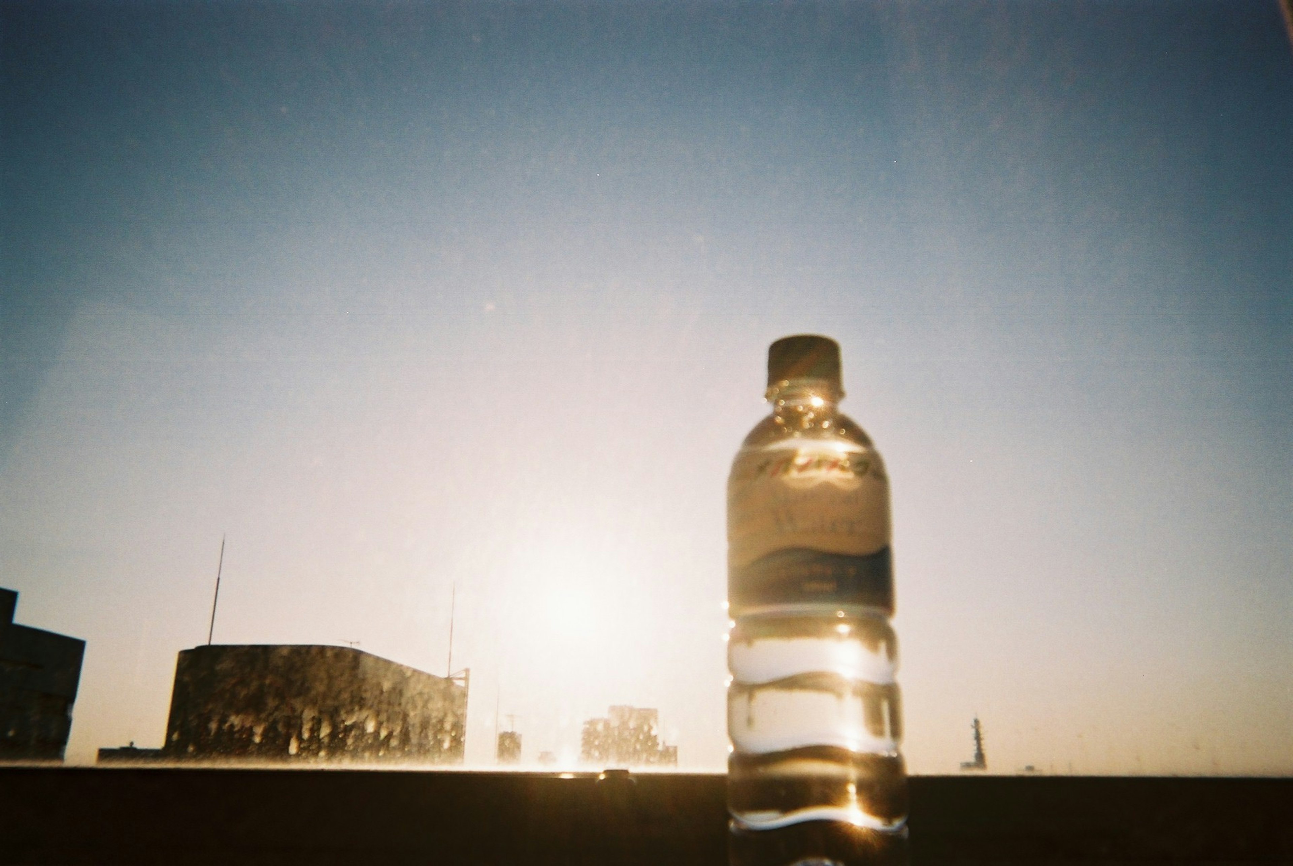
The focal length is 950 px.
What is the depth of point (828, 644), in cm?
47.6
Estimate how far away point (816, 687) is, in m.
0.46
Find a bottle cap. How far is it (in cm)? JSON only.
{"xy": [804, 361], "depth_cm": 38.0}
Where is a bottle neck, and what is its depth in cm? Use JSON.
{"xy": [804, 394], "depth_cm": 43.6}
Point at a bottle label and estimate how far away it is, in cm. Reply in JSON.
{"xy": [814, 579], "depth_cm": 33.5}
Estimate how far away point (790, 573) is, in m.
0.34
